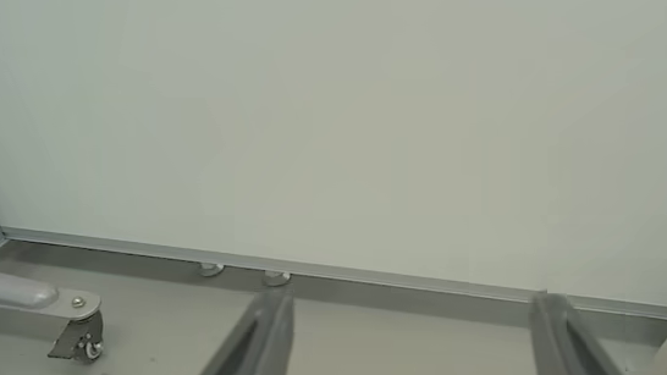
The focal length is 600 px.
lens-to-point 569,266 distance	66 cm
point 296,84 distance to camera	65 cm
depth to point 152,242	82 cm
